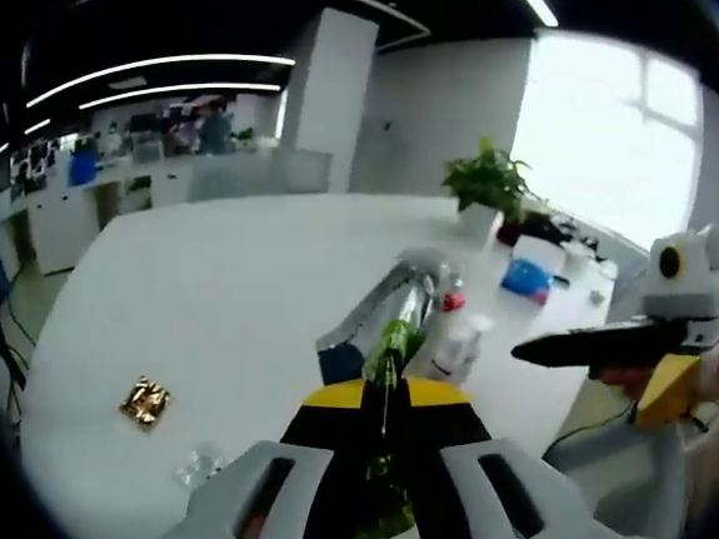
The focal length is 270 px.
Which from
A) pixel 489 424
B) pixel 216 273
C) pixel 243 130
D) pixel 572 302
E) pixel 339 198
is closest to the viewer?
pixel 489 424

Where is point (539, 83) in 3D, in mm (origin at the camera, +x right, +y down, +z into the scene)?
(1546, -1644, 1478)

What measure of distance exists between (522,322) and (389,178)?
286.7 centimetres

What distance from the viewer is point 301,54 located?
205.7cm

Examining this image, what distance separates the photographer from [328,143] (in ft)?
8.291

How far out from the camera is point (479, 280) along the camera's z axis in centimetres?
60.5

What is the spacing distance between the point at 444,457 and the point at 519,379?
373mm

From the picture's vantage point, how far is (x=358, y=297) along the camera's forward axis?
0.483 meters

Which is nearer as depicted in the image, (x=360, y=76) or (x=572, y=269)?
(x=572, y=269)

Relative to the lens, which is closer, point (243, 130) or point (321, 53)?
point (321, 53)

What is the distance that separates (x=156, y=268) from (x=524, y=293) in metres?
0.848

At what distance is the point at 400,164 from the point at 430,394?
3.107m

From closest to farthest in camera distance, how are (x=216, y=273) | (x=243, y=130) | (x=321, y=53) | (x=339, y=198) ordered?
(x=216, y=273)
(x=339, y=198)
(x=321, y=53)
(x=243, y=130)

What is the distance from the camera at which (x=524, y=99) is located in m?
1.649

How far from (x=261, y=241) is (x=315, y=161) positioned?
1429mm

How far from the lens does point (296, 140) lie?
2342 millimetres

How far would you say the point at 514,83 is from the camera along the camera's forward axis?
1660 millimetres

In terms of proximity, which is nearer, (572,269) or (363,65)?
(572,269)

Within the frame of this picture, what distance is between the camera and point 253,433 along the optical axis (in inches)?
8.83

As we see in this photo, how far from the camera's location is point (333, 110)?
7.702 ft

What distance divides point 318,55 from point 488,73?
1670 millimetres

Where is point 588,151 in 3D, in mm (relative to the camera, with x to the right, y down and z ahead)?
(1775, -927, 1333)

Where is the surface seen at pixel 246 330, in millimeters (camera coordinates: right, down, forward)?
(-167, 90, 360)
